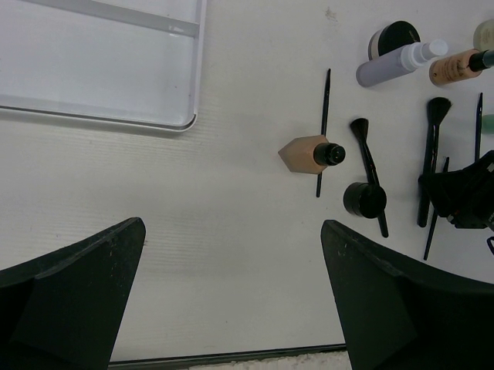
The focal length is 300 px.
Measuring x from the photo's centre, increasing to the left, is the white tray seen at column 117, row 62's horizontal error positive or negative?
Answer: positive
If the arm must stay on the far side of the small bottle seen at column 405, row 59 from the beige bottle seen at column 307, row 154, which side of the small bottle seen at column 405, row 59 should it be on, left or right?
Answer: right
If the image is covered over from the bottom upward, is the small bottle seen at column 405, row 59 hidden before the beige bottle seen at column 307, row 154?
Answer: no
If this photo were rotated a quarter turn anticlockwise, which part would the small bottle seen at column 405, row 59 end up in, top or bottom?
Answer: top
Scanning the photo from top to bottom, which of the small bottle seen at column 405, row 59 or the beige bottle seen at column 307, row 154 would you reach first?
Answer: the small bottle
